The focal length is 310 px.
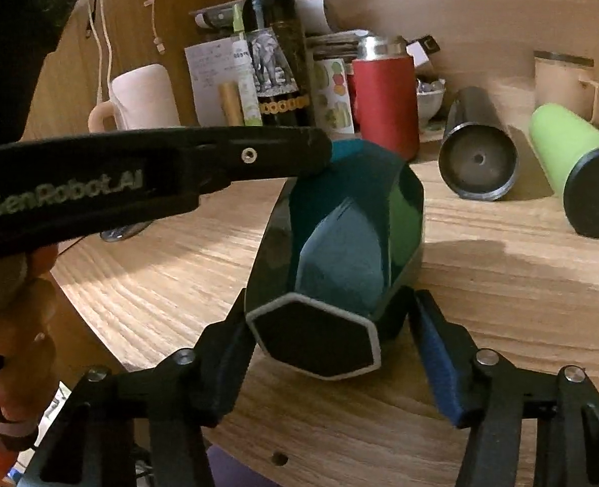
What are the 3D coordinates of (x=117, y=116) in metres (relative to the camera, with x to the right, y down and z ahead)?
(-0.223, -0.144, 0.306)

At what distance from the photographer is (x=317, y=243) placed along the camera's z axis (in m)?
0.09

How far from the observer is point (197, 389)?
7.2 centimetres

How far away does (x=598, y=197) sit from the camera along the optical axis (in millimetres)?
126

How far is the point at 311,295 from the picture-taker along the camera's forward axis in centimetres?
8.4

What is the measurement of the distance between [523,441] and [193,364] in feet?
0.38

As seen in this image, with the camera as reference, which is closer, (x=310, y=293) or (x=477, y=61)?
(x=310, y=293)

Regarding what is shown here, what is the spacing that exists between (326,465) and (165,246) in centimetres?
20.8

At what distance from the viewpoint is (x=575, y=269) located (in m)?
0.13

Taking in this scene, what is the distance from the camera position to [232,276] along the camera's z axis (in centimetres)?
19.5

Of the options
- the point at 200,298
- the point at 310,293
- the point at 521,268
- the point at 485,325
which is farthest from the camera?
the point at 200,298

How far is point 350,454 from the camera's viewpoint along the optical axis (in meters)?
0.09

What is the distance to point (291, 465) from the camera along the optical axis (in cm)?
9.4

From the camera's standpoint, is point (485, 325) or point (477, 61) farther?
point (477, 61)

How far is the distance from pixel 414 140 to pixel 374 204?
8.64 inches

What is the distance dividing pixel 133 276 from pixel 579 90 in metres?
0.49

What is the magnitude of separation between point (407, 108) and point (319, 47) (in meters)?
0.18

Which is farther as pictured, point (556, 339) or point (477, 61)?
point (477, 61)

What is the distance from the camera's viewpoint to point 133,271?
22.1 centimetres

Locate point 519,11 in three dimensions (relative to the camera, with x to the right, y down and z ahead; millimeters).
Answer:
(303, -325, 264)

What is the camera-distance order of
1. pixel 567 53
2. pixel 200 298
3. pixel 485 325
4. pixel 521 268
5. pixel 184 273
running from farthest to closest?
pixel 567 53 → pixel 184 273 → pixel 200 298 → pixel 521 268 → pixel 485 325

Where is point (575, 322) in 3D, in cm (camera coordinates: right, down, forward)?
(13.1, 4.3, 10.3)

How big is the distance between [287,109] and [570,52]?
16.78 inches
